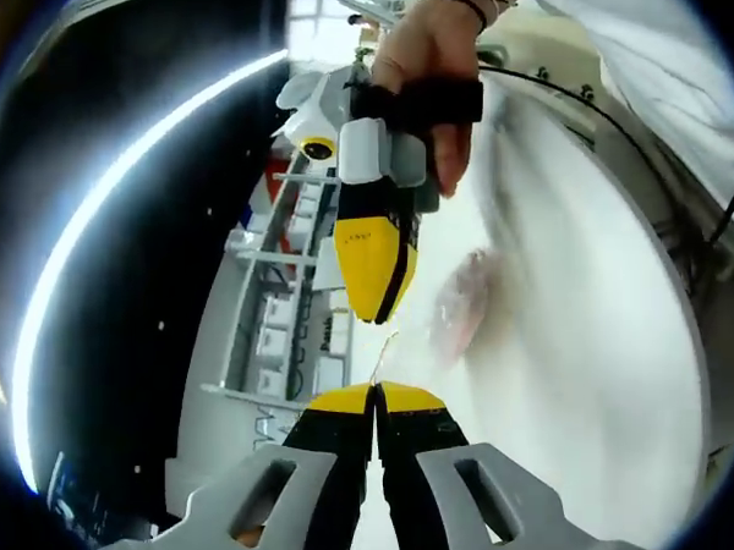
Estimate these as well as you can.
[INFO] camera-to-spot at pixel x=257, y=274 distance: 2.90 metres.
[INFO] straight-line distance the spot at pixel x=348, y=323 to the spot at pixel x=341, y=278: 1.32 metres.
[INFO] the spot at pixel x=348, y=323 distance from lens: 2.80 metres.
